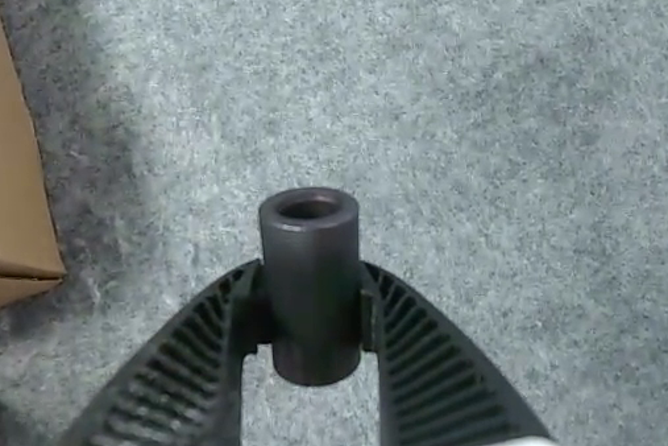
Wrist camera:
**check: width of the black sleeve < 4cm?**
Yes

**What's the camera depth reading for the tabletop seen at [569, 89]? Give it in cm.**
27.4cm

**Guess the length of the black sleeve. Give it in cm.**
4.3cm

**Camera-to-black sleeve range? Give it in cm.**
11.8cm

